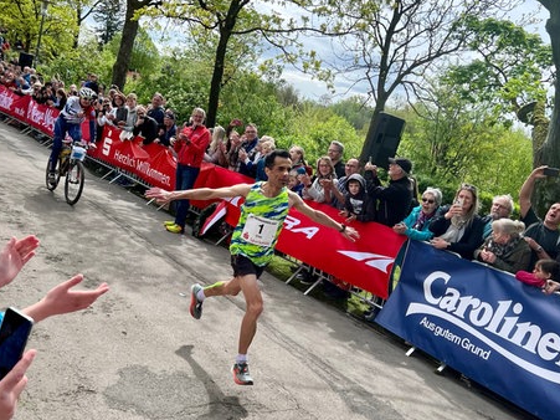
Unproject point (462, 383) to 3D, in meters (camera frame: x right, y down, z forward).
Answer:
(2.02, 1.93, 6.20)

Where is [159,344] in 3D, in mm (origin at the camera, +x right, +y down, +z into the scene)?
(-1116, 1245, 4962)

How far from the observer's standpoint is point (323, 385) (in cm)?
503

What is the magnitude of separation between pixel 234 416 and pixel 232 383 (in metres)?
0.53

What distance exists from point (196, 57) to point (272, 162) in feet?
120

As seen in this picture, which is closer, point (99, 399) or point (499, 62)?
point (99, 399)

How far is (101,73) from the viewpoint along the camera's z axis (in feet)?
114

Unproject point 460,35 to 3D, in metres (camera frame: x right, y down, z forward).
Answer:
(5.39, -5.25, 16.72)

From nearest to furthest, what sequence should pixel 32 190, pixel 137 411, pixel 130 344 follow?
pixel 137 411, pixel 130 344, pixel 32 190

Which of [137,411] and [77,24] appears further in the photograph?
[77,24]

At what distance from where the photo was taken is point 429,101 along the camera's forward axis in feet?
55.7

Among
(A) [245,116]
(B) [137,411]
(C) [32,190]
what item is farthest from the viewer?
(A) [245,116]

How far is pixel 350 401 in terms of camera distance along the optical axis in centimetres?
485

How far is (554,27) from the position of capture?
51.1ft

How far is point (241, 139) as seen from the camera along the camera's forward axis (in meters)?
10.7

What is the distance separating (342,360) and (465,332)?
57.8 inches

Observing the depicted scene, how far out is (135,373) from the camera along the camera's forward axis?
4.35m

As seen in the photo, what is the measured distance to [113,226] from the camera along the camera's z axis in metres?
8.80

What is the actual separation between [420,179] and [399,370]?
920 inches

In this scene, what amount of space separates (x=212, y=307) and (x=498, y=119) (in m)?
15.8

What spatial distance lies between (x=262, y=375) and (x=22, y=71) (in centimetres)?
2427

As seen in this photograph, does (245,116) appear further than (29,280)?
Yes

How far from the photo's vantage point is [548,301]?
566cm
